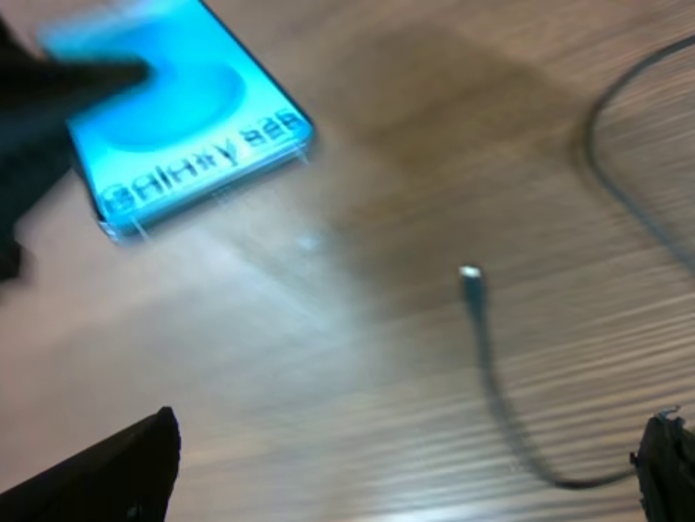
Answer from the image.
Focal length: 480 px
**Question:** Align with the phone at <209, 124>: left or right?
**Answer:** Left, as far as I can tell.

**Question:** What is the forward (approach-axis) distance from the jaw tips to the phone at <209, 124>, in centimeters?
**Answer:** About 8.9 cm along the axis.

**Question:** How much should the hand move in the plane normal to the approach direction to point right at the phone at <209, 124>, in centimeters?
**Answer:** The gripper should go 6.6 cm left and 4.8 cm up.

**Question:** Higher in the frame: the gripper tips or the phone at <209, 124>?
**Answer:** The phone at <209, 124> is higher in the frame.

